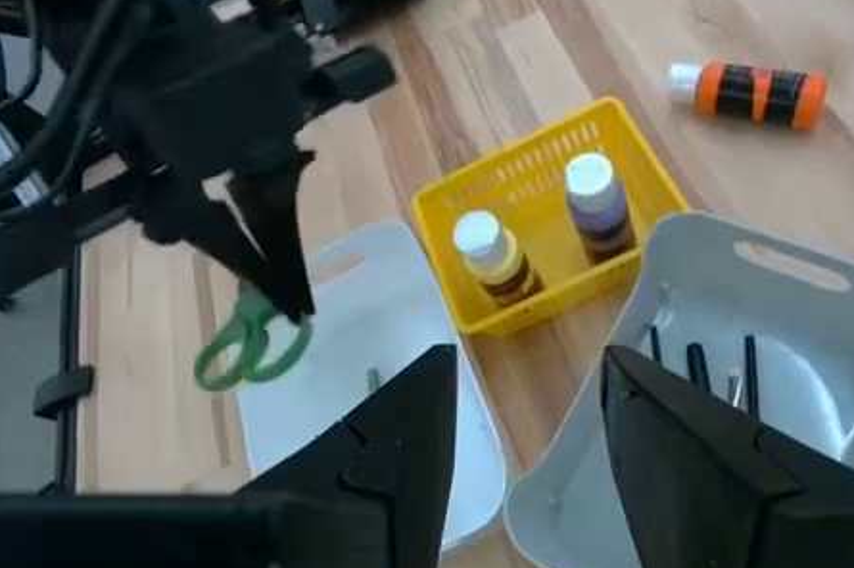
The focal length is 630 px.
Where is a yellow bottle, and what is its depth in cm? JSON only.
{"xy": [499, 267], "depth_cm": 36.0}
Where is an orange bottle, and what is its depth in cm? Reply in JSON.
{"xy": [776, 96], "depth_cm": 40.4}
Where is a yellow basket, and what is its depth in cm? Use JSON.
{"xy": [513, 185], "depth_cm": 44.4}
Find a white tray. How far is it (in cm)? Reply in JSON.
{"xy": [380, 319], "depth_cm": 45.8}
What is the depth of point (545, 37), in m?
0.529
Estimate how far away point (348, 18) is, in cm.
59.7
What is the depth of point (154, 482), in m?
0.468
